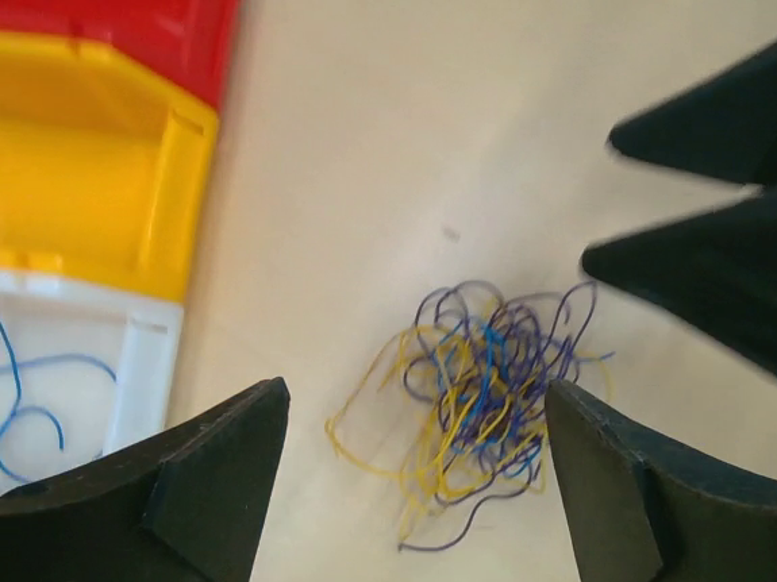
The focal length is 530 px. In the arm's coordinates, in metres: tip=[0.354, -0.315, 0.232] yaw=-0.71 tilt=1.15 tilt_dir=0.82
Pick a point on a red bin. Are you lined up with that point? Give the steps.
Red bin: at (176, 37)
Where the gripper would land if it went straight down: (404, 435)
Offset right in the image ≈ -0.139 m
Offset up in the image ≈ 0.227 m
Image right, in the arm's axes = (cos(yaw), sin(yaw)) = (cos(-0.71), sin(-0.71)) = (0.758, -0.652)
Image up, in the arm's axes = (-sin(yaw), cos(yaw)) = (0.652, 0.758)
Move = offset right × image right + offset up × image up = -0.139 × (0.758, -0.652) + 0.227 × (0.652, 0.758) = (0.043, 0.263) m
Goal = tip + move = (0.354, -0.315) + (0.043, 0.263) = (0.397, -0.052) m
Length of the move = √(0.043² + 0.263²) = 0.266 m
Lined up (within 0.02 m)? 0.266 ≥ 0.02, so no
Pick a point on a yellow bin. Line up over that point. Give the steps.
Yellow bin: at (106, 145)
Where the gripper would land if it went straight down: (404, 435)
Offset right in the image ≈ -0.194 m
Offset up in the image ≈ 0.183 m
Image right, in the arm's axes = (cos(yaw), sin(yaw)) = (cos(-0.71), sin(-0.71)) = (0.758, -0.652)
Image up, in the arm's axes = (-sin(yaw), cos(yaw)) = (0.652, 0.758)
Move = offset right × image right + offset up × image up = -0.194 × (0.758, -0.652) + 0.183 × (0.652, 0.758) = (-0.028, 0.265) m
Goal = tip + move = (0.354, -0.315) + (-0.028, 0.265) = (0.326, -0.050) m
Length of the move = √((-0.028)² + 0.265²) = 0.266 m
Already lined up (within 0.02 m)? 0.266 ≥ 0.02, so no
